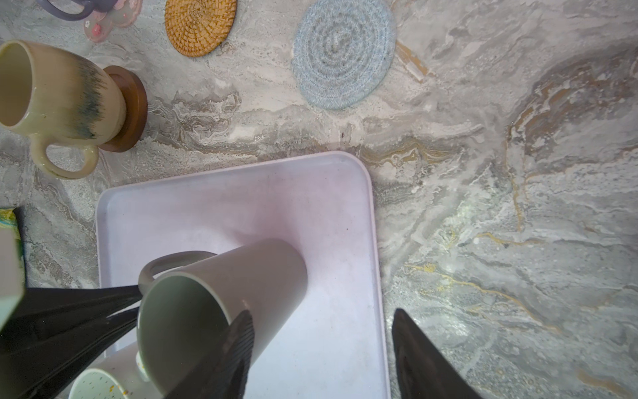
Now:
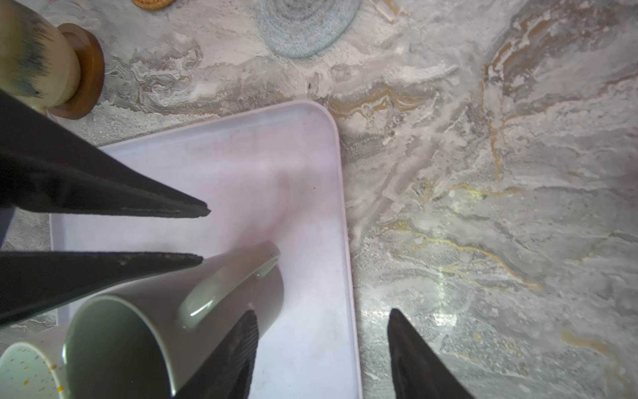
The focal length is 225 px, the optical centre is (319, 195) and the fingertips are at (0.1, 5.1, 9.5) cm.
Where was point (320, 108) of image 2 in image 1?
[352, 158]
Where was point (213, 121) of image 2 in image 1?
[252, 165]
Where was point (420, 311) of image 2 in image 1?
[445, 345]
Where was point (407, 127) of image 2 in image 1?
[434, 178]
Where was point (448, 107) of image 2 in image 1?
[473, 162]
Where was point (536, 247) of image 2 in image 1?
[554, 294]
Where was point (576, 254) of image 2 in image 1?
[592, 303]
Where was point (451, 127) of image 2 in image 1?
[475, 181]
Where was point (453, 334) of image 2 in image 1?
[477, 369]
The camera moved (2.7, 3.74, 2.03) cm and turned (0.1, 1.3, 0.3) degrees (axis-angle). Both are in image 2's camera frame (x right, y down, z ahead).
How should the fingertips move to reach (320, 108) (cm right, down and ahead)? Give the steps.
Match in image 1: (352, 158)
Lens distortion: small
With the camera's turn undone = (352, 158) rotated by (-0.1, -1.3, -0.3) degrees = (347, 158)
Disparity in y = 158 - 108 = 50 px
Pixels from centre = 158 - 195 = -37 px
Depth = (focal length * move down - pixels from centre * move ahead) / disparity = (225 * 3.74 - (-37) * 2.03) / 50 = (841.5 - (-75.11)) / 50 = 916.61 / 50 = 18.3 cm
Right of the camera: about 0.1 cm
Down from the camera: about -6.6 cm
From the fingertips = (right, down, depth) - fingertips = (0.1, -6.6, 18.3) - (0.1, 5.1, 9.5) = (0.0, -11.7, 8.8) cm
Between the fingers? no
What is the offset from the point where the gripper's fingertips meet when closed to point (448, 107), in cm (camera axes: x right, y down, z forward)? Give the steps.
Match in image 1: (473, 162)
Lens distortion: small
With the camera's turn undone = (473, 162) rotated by (-0.1, -1.3, -0.3) degrees = (465, 162)
Disparity in y = 162 - 107 = 55 px
Pixels from centre = 162 - 195 = -33 px
Depth = (focal length * move down - pixels from centre * move ahead) / disparity = (225 * 3.74 - (-33) * 2.03) / 55 = (841.5 - (-66.99)) / 55 = 908.49 / 55 = 16.5 cm
Right of the camera: about 9.5 cm
Down from the camera: about -6.0 cm
From the fingertips = (right, down, depth) - fingertips = (9.5, -6.0, 16.5) - (0.1, 5.1, 9.5) = (9.4, -11.1, 7.0) cm
Between the fingers? no
